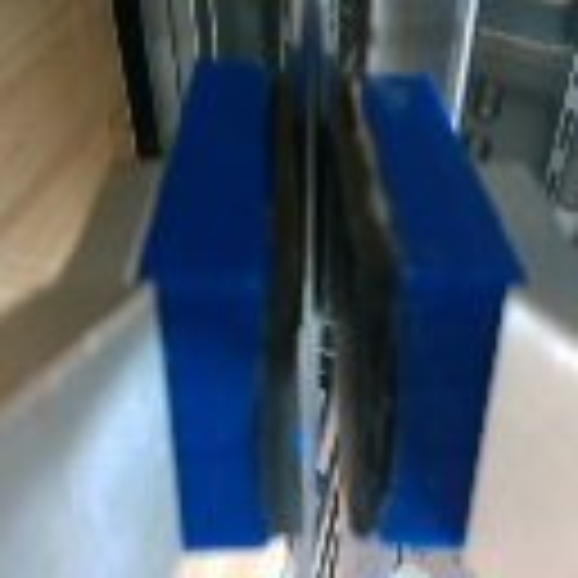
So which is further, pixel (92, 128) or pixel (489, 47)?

Pixel (489, 47)

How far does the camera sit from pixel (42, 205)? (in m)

0.183 m

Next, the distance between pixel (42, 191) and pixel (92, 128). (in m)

0.027 m

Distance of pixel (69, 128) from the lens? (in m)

0.188 m

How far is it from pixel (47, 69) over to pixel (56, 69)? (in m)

0.004 m

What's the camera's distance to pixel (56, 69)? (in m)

0.178 m

